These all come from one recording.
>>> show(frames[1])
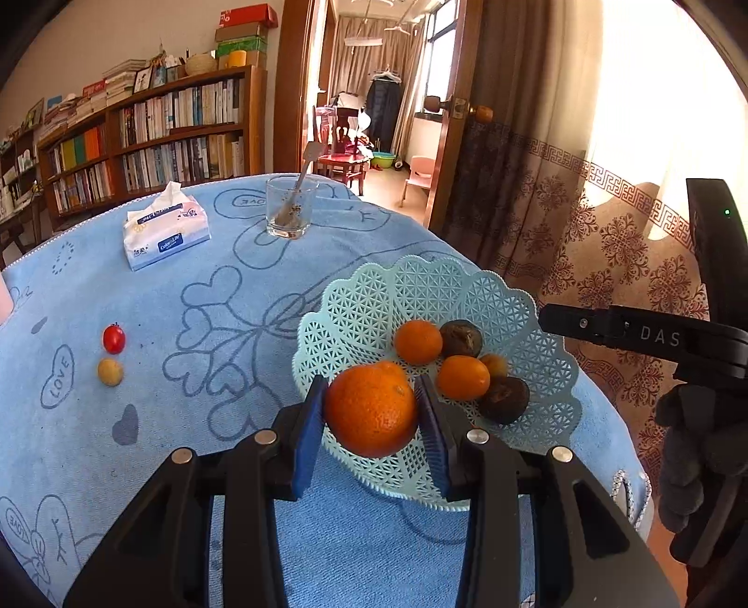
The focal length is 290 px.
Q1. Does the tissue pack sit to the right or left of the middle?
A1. left

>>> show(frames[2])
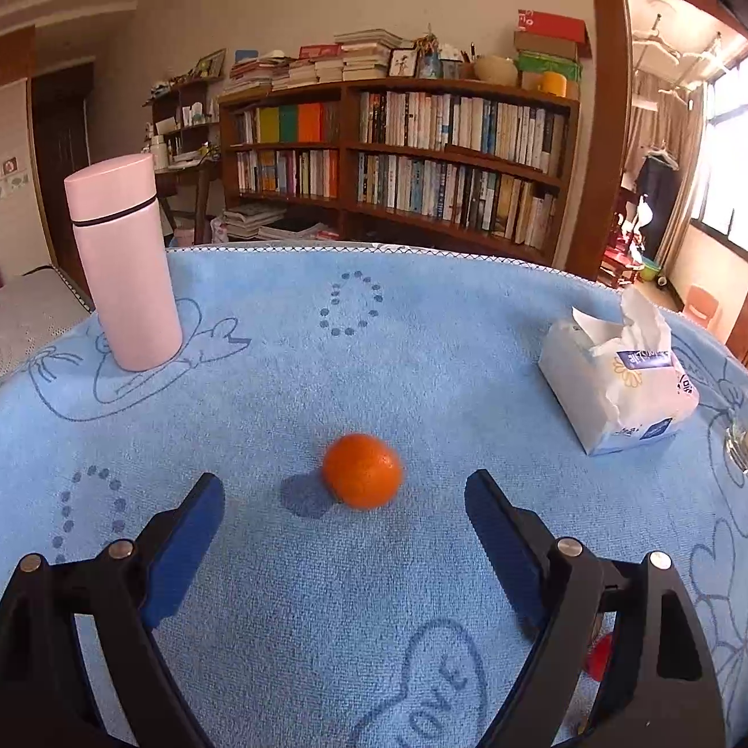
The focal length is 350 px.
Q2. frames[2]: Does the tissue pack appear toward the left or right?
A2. right

